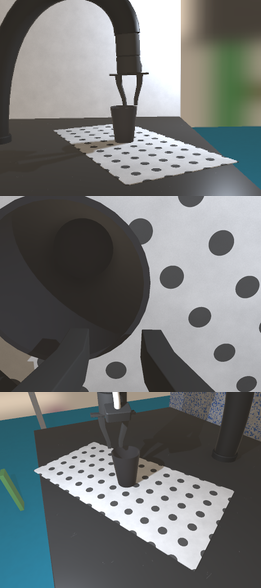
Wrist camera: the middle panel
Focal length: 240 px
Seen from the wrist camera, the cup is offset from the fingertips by 0.05 meters to the left.
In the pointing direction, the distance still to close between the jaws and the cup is 0.10 meters.
